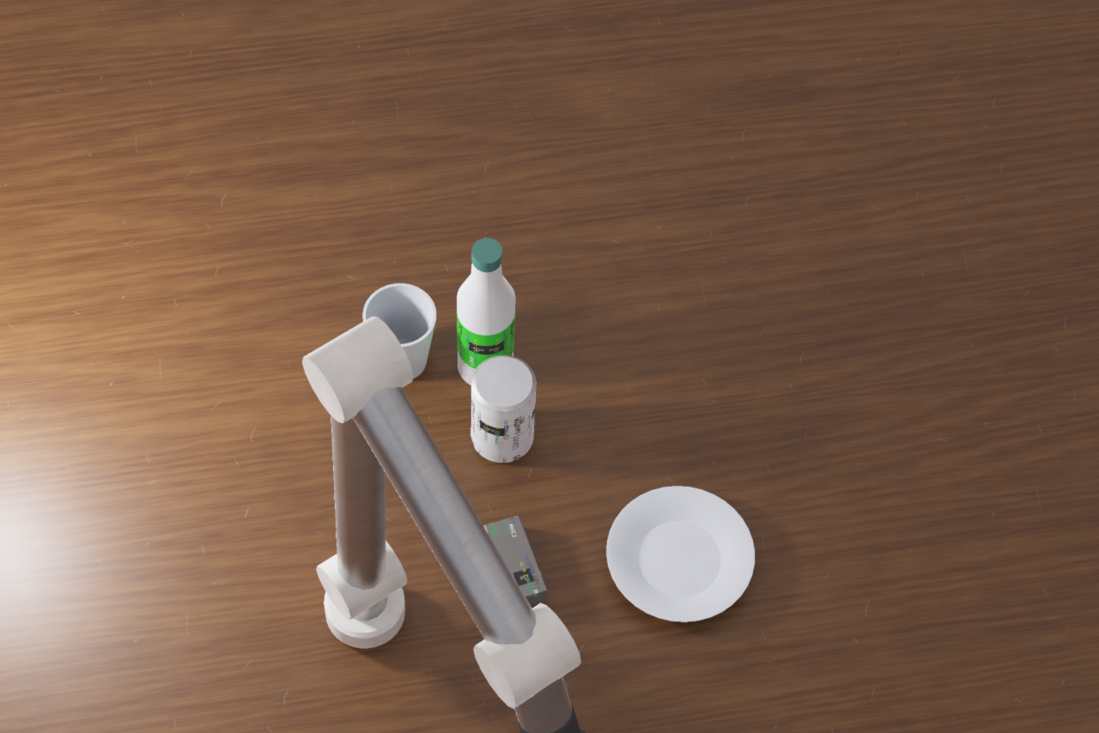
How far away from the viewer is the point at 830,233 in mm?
2580

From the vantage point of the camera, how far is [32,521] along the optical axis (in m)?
2.38

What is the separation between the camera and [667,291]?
2.54 metres

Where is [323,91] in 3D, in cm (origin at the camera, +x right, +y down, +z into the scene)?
(-26.0, -31.6, 265.3)

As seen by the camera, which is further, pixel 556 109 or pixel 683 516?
pixel 556 109

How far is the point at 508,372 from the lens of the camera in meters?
2.34

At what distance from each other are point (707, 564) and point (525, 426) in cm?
23.5

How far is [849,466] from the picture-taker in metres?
2.44

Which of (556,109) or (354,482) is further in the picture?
(556,109)

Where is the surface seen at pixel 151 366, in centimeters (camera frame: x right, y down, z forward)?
(-42.6, 0.0, 247.0)

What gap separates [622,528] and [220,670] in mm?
433

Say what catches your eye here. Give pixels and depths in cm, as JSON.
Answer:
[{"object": "bottle", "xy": [484, 310], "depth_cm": 233.8}, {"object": "plate", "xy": [680, 554], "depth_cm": 237.8}]

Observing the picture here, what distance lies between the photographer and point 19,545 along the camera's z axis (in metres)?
2.36

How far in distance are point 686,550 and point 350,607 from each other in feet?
1.21

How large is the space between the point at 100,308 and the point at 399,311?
0.33 meters

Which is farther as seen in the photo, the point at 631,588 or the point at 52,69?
the point at 52,69

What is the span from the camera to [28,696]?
2.29m

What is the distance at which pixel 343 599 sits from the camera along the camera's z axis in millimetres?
2224
